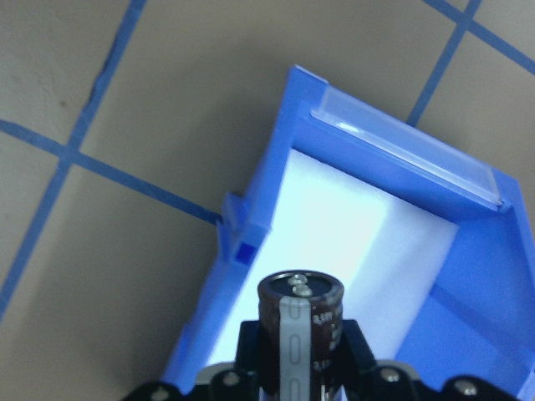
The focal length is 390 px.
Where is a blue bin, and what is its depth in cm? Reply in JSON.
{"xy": [472, 327], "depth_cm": 30.5}
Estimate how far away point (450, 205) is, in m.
0.323
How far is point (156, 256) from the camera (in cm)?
32.1
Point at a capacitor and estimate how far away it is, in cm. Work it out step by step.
Position in the image: (299, 308)
Edges: (260, 335), (340, 335)
Size in pixels = 340 - 260 = 80 px
Actual size ≈ 2.7 cm
Distance from the camera = focal length × actual size / size in pixels = 390 × 2.7 / 80 = 13.2 cm
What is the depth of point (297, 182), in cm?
31.9
